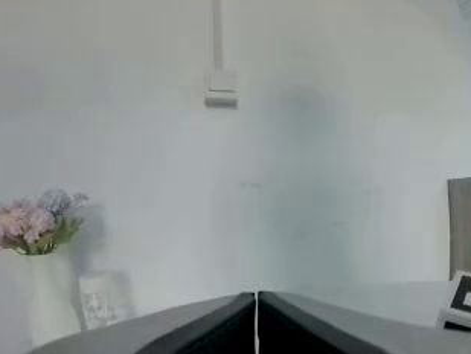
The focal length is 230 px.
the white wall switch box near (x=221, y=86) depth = 57 centimeters
